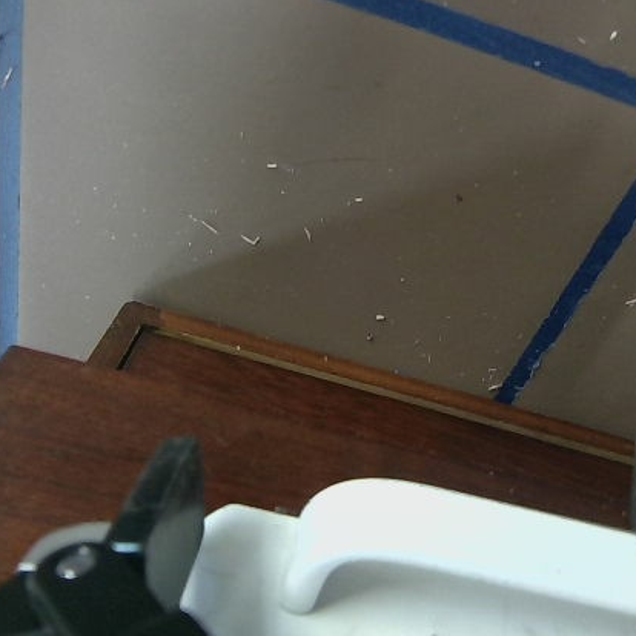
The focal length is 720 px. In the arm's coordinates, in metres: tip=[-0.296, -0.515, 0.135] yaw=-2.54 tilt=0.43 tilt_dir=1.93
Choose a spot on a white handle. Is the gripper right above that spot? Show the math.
White handle: at (394, 521)
Where the gripper would land: (439, 154)
Gap right in the image ≈ -0.004 m
Gap up in the image ≈ -0.017 m
Image right, in the arm's axes = (cos(yaw), sin(yaw)) = (cos(-2.54), sin(-2.54)) = (-0.824, -0.566)
Image up, in the arm's axes = (-sin(yaw), cos(yaw)) = (0.566, -0.824)
Move = gap right × image right + gap up × image up = -0.004 × (-0.824, -0.566) + (-0.017) × (0.566, -0.824) = (-0.006, 0.016) m
Goal = tip + move = (-0.296, -0.515) + (-0.006, 0.016) = (-0.302, -0.499) m
Length of the move = √((-0.006)² + 0.016²) = 0.017 m
Lined up (within 0.02 m)? 0.017 < 0.02, so yes
